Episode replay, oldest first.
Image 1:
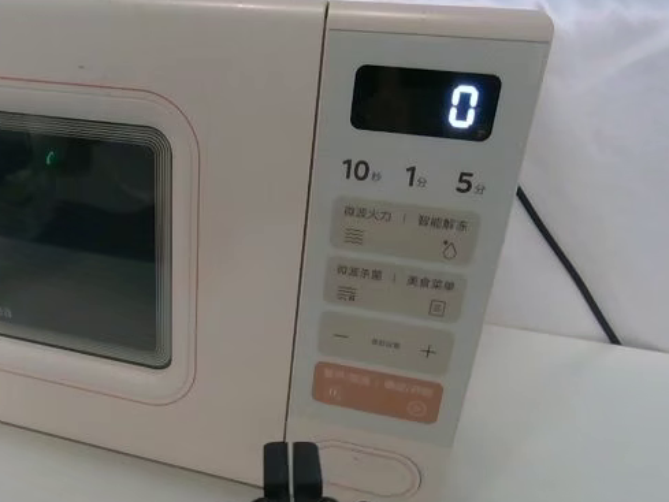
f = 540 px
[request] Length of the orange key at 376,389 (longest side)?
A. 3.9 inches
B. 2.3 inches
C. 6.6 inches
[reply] B
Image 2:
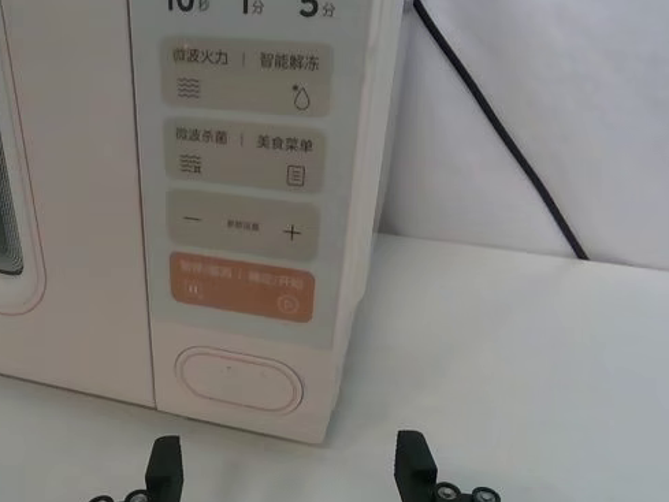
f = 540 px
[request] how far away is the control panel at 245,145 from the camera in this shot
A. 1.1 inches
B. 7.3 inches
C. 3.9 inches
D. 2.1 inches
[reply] B
